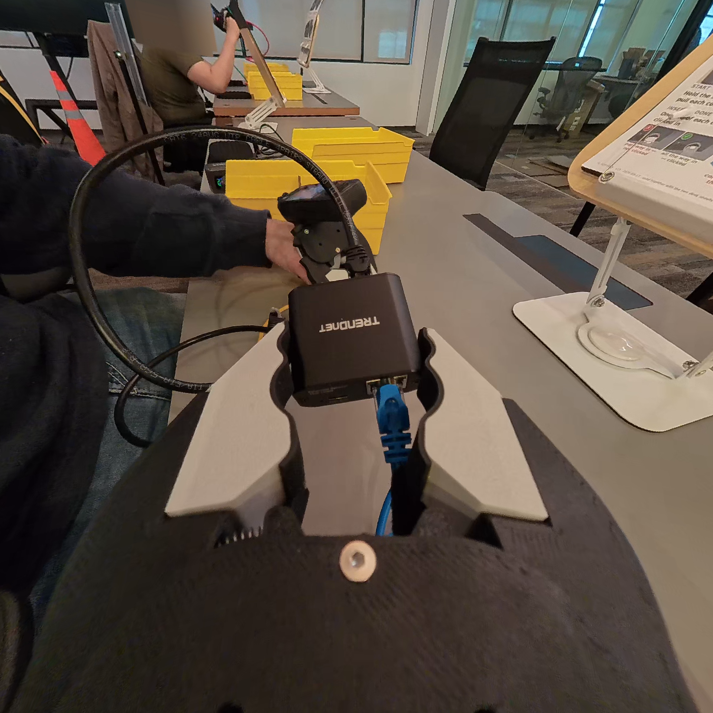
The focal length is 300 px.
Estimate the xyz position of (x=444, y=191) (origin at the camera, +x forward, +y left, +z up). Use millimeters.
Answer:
(818, -240, 452)

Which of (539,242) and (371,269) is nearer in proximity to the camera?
(371,269)

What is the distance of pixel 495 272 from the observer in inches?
20.56

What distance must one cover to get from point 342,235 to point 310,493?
28.5cm

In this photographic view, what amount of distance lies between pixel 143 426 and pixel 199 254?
21.6cm

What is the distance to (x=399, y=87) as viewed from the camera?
4.370m

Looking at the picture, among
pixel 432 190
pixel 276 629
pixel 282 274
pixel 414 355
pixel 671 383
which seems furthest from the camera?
pixel 432 190

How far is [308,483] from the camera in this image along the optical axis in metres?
0.259

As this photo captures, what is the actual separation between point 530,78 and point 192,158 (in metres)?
1.928

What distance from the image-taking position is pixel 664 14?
4.028 meters

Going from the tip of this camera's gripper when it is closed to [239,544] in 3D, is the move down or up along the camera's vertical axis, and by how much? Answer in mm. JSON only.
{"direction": "down", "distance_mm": 47}

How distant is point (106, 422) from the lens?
29.4cm

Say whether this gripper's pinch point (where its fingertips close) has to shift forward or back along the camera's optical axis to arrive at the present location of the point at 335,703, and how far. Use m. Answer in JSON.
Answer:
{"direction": "back", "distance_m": 0.116}

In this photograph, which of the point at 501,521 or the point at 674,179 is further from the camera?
the point at 674,179

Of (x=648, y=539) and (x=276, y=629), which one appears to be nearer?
(x=276, y=629)

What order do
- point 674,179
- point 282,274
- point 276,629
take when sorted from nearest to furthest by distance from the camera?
1. point 276,629
2. point 674,179
3. point 282,274

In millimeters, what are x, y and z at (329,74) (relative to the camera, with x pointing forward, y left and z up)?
(4031, 363, 3806)

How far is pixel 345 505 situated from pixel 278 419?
0.648 ft

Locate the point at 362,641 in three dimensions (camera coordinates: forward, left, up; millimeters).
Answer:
(41, -1, -40)

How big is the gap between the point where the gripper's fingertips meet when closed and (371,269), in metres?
0.263

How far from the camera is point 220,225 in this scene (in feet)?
1.214

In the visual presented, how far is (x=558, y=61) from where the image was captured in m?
4.445

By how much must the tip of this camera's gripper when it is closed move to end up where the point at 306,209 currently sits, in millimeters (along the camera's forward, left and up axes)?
(156, 52, 137)

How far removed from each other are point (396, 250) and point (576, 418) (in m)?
0.393

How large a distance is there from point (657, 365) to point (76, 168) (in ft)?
2.288

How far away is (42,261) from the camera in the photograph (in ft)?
1.076

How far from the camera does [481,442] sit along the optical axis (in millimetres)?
76
